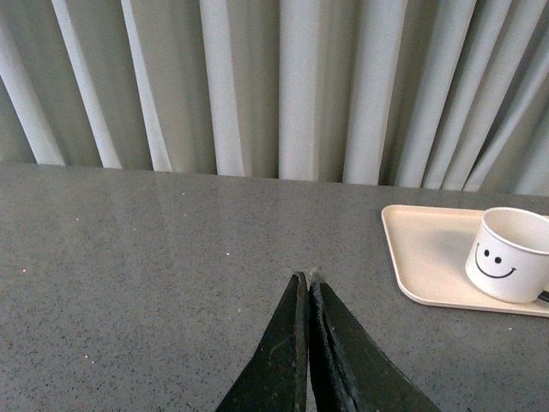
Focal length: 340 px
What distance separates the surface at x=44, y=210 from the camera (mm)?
585 millimeters

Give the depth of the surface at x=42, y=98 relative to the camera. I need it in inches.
26.3 inches

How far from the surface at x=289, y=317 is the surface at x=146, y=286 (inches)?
15.6 inches

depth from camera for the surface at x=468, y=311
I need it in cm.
40.1 centimeters

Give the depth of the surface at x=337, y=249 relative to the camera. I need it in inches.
19.6 inches

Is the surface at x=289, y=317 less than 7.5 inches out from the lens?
yes

